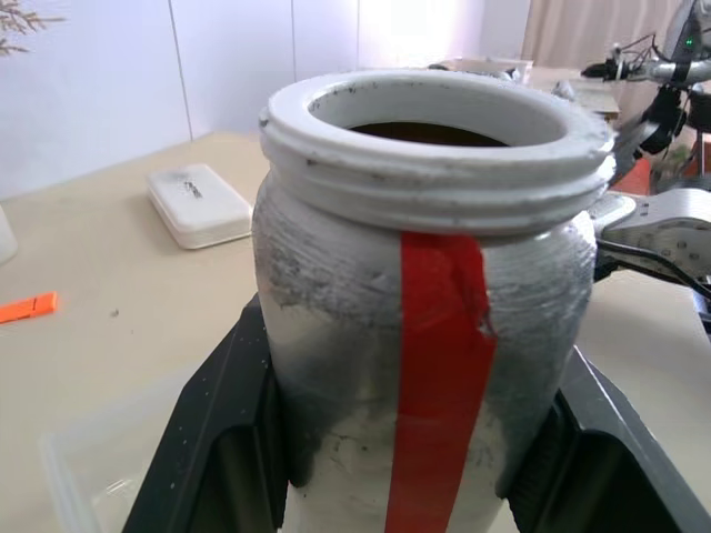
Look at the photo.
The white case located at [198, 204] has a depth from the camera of 17.9 in.
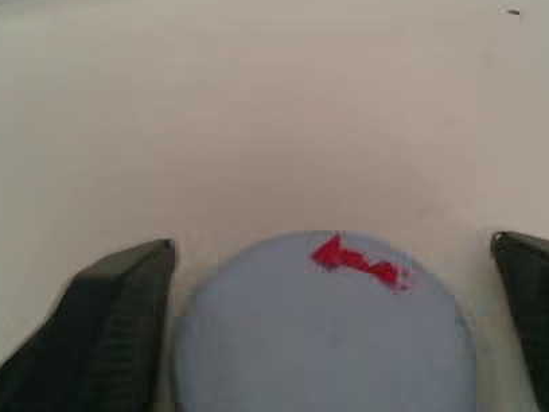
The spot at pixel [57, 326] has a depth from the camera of 2.6 in.
